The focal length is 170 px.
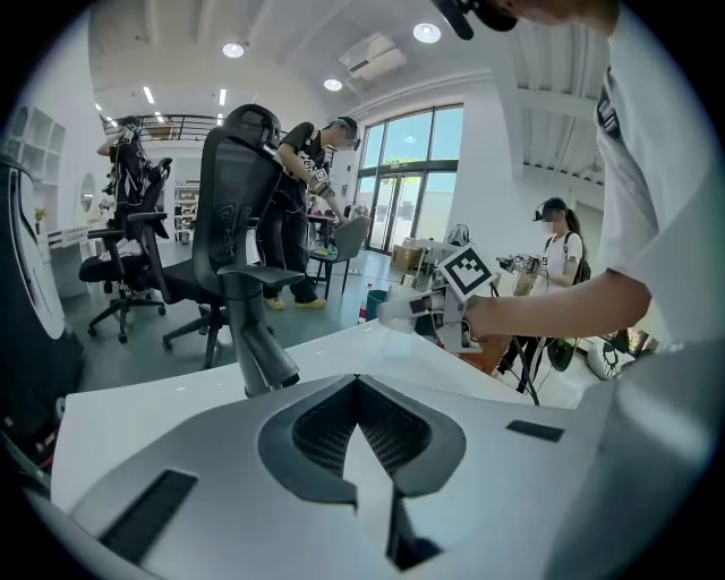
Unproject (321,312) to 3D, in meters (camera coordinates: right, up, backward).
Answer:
(-0.299, -0.178, -1.380)

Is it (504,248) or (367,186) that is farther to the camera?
(367,186)

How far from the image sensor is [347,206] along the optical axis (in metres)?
4.963

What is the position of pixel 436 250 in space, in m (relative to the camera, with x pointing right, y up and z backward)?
(1.573, 0.789, -3.172)

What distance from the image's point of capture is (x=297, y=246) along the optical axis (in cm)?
123.1

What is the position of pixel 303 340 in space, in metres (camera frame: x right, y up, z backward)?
(-0.342, -0.314, -1.024)

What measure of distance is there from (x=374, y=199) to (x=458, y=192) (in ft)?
8.085

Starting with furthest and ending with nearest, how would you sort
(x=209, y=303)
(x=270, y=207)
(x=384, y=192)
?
(x=384, y=192), (x=270, y=207), (x=209, y=303)

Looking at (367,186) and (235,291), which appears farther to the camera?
(367,186)

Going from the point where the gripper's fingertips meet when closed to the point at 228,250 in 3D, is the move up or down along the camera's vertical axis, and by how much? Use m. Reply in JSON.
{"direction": "up", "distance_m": 0.219}

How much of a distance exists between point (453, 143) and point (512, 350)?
4.229 meters

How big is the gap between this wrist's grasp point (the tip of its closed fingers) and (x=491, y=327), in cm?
23.8

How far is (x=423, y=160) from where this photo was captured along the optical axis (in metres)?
3.400

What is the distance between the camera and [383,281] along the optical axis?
7.988 feet

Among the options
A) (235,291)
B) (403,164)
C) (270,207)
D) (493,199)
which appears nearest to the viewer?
(235,291)

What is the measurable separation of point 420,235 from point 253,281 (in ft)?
14.021

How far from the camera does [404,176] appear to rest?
12.678 ft

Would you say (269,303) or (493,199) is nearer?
(269,303)

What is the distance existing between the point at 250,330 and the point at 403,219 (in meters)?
4.600

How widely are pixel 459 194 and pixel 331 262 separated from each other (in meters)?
3.147

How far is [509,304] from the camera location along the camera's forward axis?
0.222 metres

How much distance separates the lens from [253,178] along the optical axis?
0.596m

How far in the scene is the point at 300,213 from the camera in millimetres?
1128

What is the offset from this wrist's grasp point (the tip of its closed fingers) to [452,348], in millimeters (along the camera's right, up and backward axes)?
(140, -37, -128)

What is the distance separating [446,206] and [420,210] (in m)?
0.645

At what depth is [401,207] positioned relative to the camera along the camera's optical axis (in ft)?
13.543

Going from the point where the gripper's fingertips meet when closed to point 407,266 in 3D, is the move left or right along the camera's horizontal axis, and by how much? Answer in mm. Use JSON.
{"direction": "right", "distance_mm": 1011}
